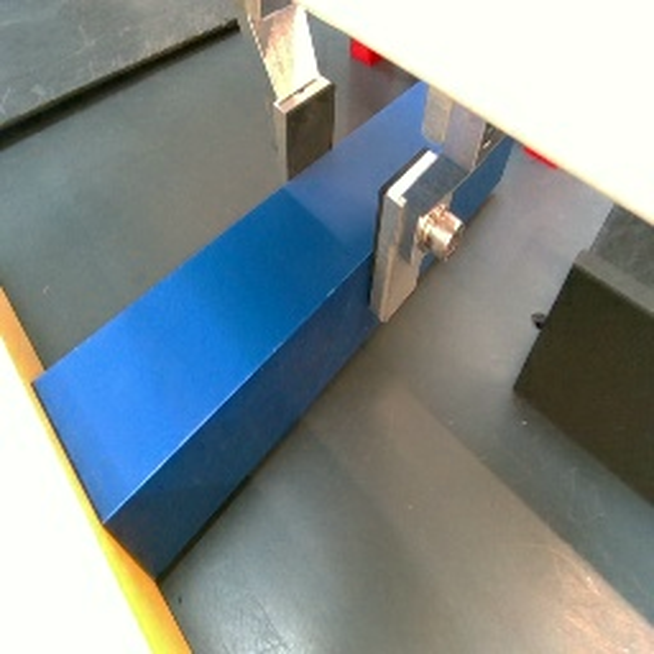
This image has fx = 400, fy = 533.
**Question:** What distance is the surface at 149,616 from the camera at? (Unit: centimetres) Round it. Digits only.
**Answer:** 8

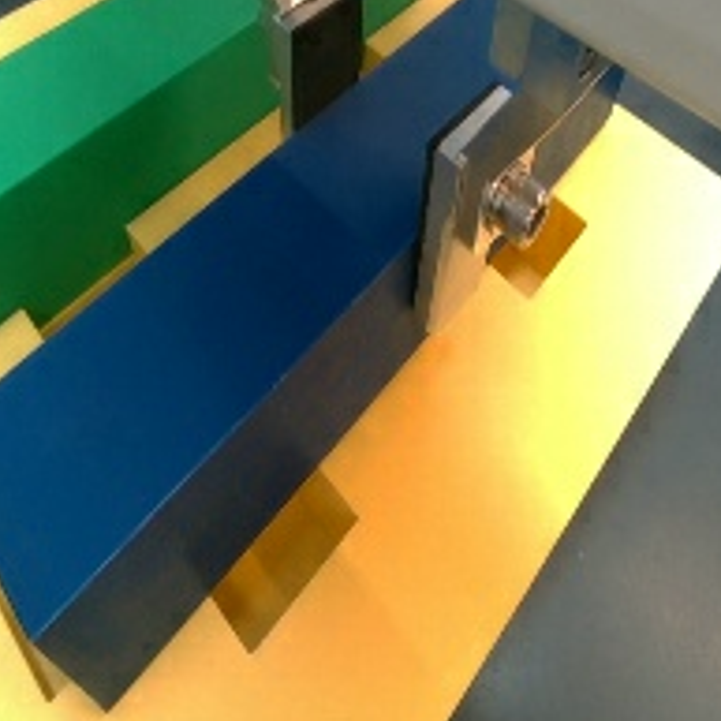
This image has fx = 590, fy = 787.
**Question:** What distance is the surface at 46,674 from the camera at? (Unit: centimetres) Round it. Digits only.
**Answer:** 12

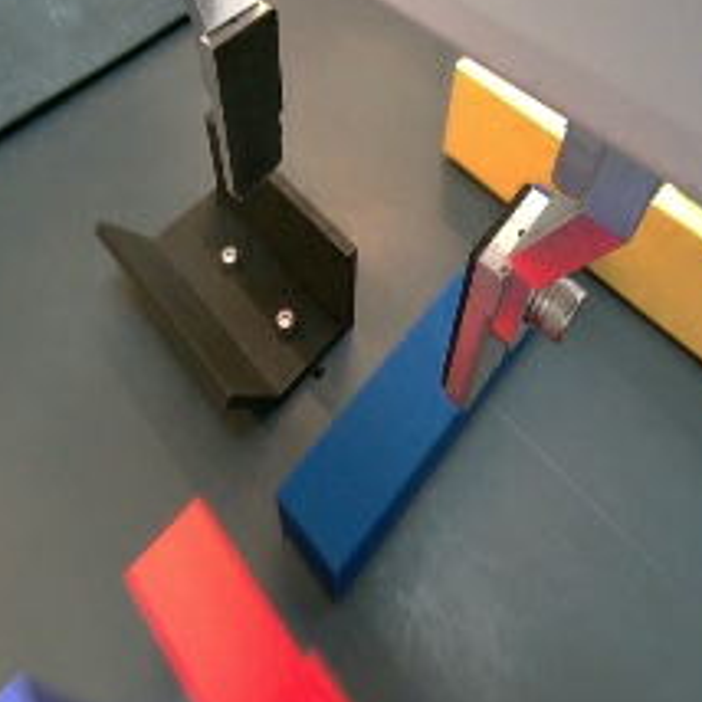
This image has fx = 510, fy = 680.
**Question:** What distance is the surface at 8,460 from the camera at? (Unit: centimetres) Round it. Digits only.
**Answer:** 25

